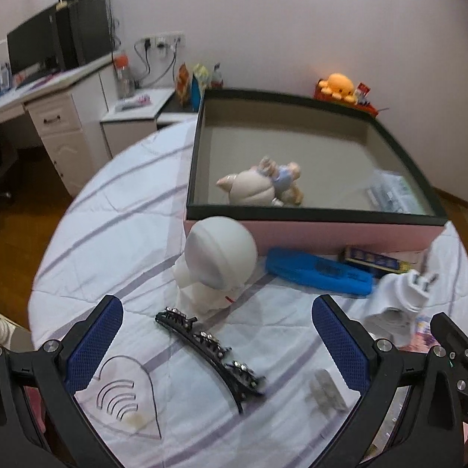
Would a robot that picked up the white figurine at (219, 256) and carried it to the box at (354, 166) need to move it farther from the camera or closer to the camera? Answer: Farther.
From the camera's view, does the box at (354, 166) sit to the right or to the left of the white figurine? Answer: Right.
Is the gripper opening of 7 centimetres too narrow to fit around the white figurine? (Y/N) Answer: N.
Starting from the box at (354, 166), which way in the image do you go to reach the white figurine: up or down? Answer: Down.
